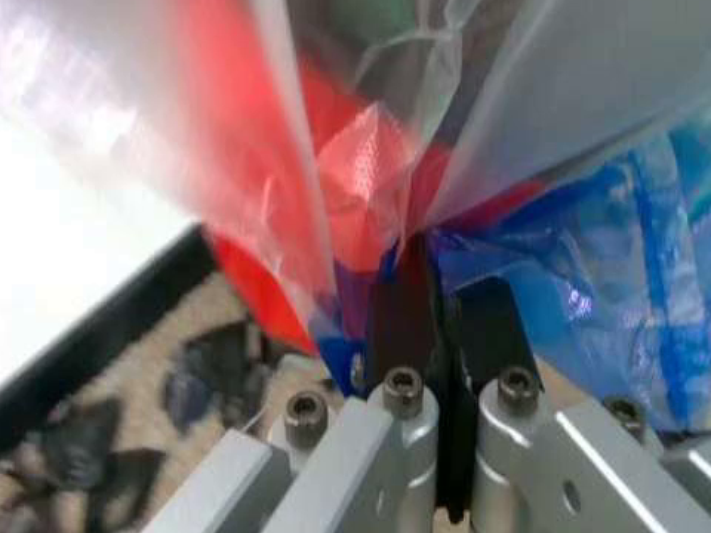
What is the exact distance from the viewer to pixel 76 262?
0.409m

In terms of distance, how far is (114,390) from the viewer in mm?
454

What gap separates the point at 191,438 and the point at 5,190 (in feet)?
0.643

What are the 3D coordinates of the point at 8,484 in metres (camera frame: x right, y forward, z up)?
(-0.294, 0.428, -0.139)

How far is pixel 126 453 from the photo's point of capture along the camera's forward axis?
424 mm

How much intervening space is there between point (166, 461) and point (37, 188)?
0.613 feet

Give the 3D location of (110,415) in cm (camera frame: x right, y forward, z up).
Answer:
(-21.7, 44.3, -9.9)

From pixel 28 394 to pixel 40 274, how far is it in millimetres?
92

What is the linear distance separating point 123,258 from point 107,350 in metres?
0.072

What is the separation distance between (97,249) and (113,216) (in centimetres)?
2.5

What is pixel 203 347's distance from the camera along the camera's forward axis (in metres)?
0.460

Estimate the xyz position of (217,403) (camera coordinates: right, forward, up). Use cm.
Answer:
(-12.0, 43.1, -9.0)

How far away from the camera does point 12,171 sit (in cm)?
35.1

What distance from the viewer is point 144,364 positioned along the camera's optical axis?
46.2cm

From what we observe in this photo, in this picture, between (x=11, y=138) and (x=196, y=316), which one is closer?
(x=11, y=138)

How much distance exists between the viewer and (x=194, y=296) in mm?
491

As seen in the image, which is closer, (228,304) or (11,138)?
(11,138)

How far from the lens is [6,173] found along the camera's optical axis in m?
0.349

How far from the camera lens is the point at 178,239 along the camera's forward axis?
0.464 metres

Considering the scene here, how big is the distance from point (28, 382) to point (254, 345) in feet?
0.612
